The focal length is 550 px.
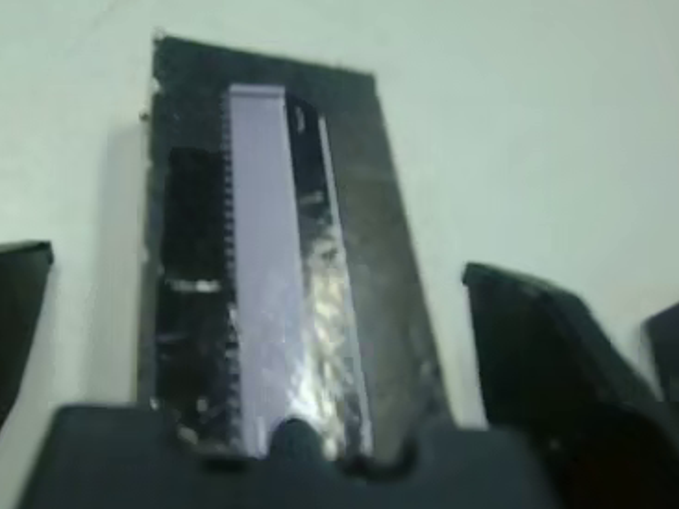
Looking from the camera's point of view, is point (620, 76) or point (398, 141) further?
point (620, 76)

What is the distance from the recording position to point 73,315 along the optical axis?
0.346 feet

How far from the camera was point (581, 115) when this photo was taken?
0.676 ft

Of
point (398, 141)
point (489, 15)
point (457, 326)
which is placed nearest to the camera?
point (457, 326)

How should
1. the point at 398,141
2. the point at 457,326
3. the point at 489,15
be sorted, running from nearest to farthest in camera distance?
the point at 457,326 < the point at 398,141 < the point at 489,15

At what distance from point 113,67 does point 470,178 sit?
0.342 ft

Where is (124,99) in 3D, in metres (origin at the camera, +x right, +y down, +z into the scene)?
(-0.056, -0.041, 0.141)

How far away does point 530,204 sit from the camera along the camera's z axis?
172 mm

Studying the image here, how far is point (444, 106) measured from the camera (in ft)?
0.60

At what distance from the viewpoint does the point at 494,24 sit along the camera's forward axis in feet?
0.72

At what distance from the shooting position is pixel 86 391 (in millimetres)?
99

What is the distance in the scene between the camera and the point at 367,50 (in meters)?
0.18

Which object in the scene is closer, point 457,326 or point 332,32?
point 457,326

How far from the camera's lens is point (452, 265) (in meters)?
0.15

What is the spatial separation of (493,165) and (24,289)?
0.14 meters

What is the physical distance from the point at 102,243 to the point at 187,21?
8.1 cm

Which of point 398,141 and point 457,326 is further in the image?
point 398,141

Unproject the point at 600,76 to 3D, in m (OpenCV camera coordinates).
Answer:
(0.093, -0.063, 0.224)

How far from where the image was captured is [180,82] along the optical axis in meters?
0.12

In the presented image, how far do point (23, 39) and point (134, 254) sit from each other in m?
0.07

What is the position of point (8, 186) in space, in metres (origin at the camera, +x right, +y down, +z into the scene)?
(-0.074, -0.016, 0.115)

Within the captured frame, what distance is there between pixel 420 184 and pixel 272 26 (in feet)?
0.22
